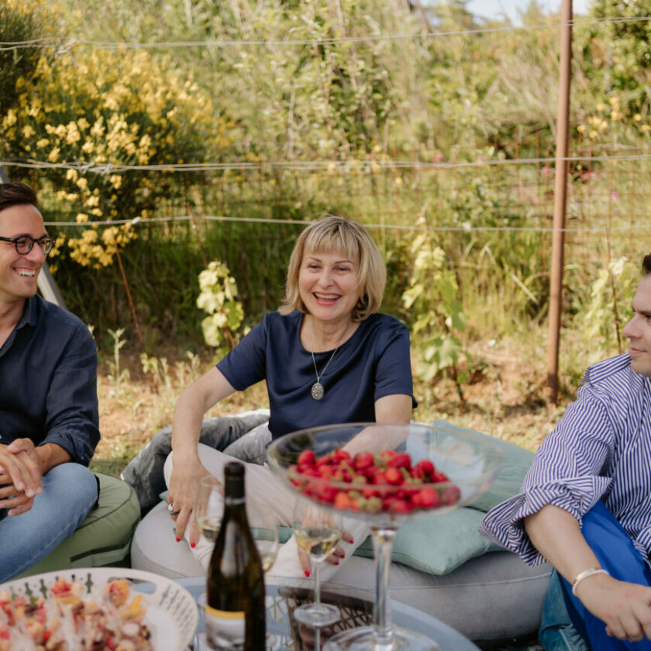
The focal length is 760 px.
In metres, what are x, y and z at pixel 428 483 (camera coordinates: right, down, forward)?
(0.15, 0.23, 1.10)

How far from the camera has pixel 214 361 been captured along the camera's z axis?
4.36 m

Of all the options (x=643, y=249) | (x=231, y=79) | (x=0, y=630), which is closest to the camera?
(x=0, y=630)

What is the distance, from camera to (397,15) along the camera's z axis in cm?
627

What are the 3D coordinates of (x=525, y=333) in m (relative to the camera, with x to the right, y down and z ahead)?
(1.14, 0.05, 4.28)

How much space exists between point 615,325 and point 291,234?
1.95 meters

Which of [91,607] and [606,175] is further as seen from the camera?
[606,175]

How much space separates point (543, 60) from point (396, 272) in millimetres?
2572

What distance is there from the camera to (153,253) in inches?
184

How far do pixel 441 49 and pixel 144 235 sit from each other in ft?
12.3

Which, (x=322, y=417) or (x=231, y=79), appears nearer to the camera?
(x=322, y=417)

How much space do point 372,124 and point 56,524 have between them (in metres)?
3.97

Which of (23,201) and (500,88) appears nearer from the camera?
(23,201)

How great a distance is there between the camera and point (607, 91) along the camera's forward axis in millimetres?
5422

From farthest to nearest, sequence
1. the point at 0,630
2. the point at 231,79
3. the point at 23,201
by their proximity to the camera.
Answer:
the point at 231,79, the point at 23,201, the point at 0,630

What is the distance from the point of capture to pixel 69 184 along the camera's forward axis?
425 centimetres

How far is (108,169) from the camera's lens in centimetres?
402

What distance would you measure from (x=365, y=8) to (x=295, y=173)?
256cm

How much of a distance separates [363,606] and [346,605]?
33 millimetres

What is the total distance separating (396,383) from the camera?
2.07 m

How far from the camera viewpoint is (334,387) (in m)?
2.19

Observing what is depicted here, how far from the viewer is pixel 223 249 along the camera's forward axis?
15.0ft

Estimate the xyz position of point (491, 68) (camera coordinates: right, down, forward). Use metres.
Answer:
(1.45, -2.24, 6.57)
